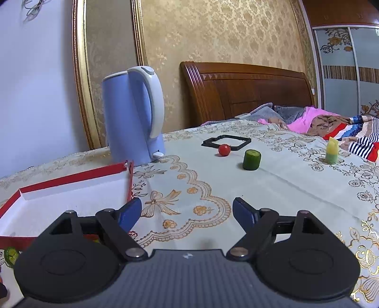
| estimated depth of the cucumber stub at (251, 159) | 0.310 m. |
| Euclidean the spot at (257, 162)–the spot at (67, 99) | 0.998 m. |
| closer to viewer the blue kettle at (133, 116) vs the spot at (233, 232) | The spot at (233, 232). |
| the cherry tomato at (224, 149) camera range | 0.391 m. |
| distance from camera to the spot at (67, 99) | 0.793 m. |
| the spot at (315, 110) camera distance | 1.244 m. |
| viewer distance to the spot at (324, 202) | 0.185 m. |
| the blue kettle at (133, 116) / the spot at (309, 185) distance | 0.378 m. |
